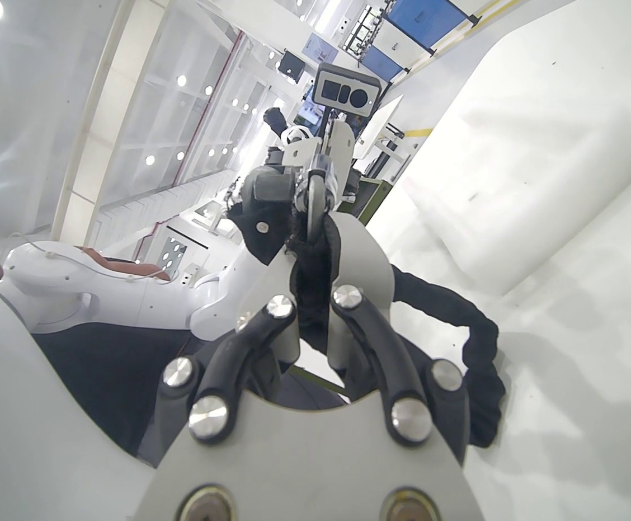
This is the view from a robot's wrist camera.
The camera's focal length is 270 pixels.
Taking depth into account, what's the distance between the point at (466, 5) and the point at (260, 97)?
424.6 cm
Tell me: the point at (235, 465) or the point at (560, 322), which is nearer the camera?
the point at (235, 465)
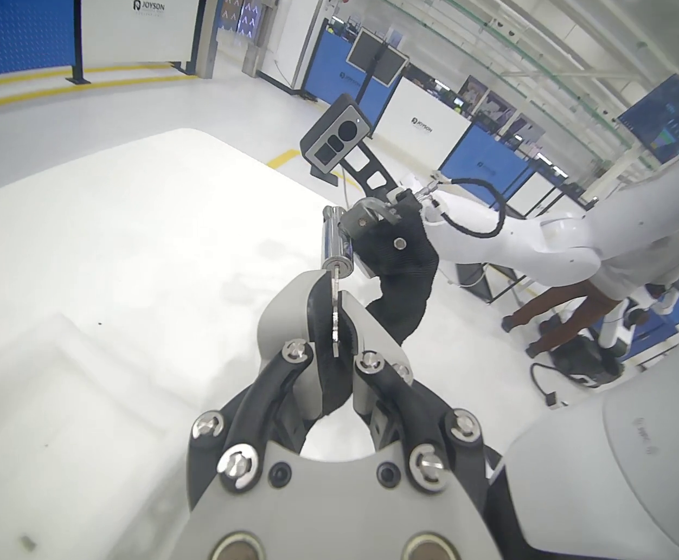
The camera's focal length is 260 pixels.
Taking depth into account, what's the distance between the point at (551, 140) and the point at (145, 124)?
548.0 cm
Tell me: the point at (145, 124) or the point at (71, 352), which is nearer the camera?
the point at (71, 352)
